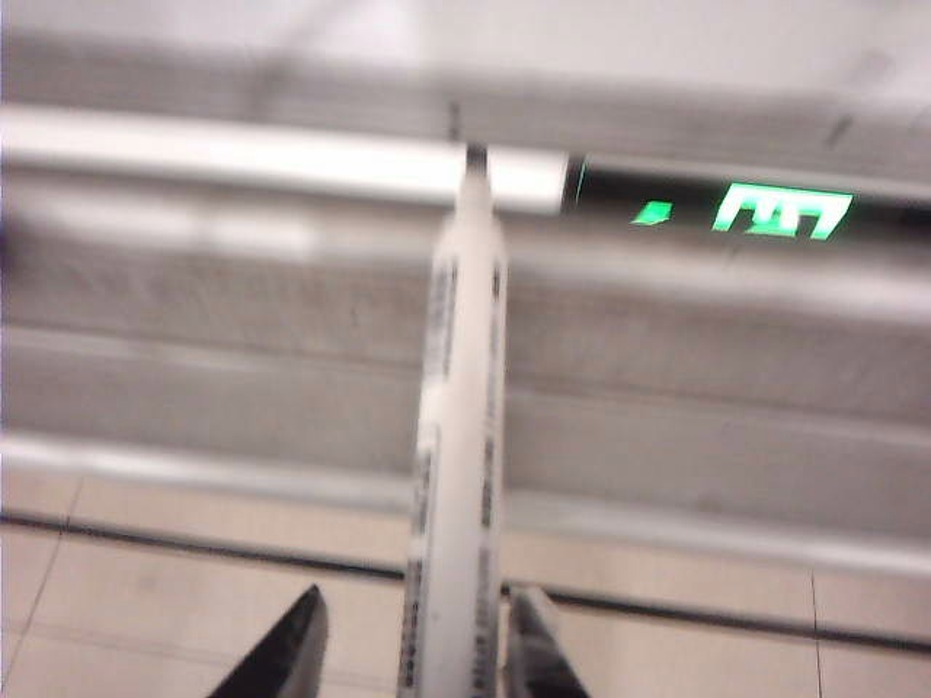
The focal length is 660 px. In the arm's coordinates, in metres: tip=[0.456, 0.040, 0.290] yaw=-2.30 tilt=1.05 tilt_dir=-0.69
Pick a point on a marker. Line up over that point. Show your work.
Marker: pixel (458, 438)
Spot straight below the gripper: (412, 604)
Error right in the image ≈ 0.007 m
Error up in the image ≈ 0.025 m
Image right, in the arm's axes = (cos(yaw), sin(yaw)) = (cos(-2.30), sin(-2.30)) = (-0.666, -0.746)
Image up, in the arm's axes = (-sin(yaw), cos(yaw)) = (0.746, -0.666)
Move = error right · image right + error up · image up = 0.007 · (-0.666, -0.746) + 0.025 · (0.746, -0.666) = (0.014, -0.022) m
Goal = tip + move = (0.456, 0.040) + (0.014, -0.022) = (0.470, 0.018) m
Length of the move = √(0.014² + (-0.022)²) = 0.026 m
Lined up before moving (within 0.02 m)? 0.026 ≥ 0.02, so no
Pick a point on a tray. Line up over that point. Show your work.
Tray: pixel (218, 144)
Spot straight below the gripper: (412, 604)
Error right in the image ≈ -0.048 m
Error up in the image ≈ 0.093 m
Image right, in the arm's axes = (cos(yaw), sin(yaw)) = (cos(-2.30), sin(-2.30)) = (-0.666, -0.746)
Image up, in the arm's axes = (-sin(yaw), cos(yaw)) = (0.746, -0.666)
Move = error right · image right + error up · image up = -0.048 · (-0.666, -0.746) + 0.093 · (0.746, -0.666) = (0.101, -0.026) m
Goal = tip + move = (0.456, 0.040) + (0.101, -0.026) = (0.557, 0.014) m
Length of the move = √(0.101² + (-0.026)²) = 0.104 m
Lined up before moving (within 0.02 m)? 0.104 ≥ 0.02, so no
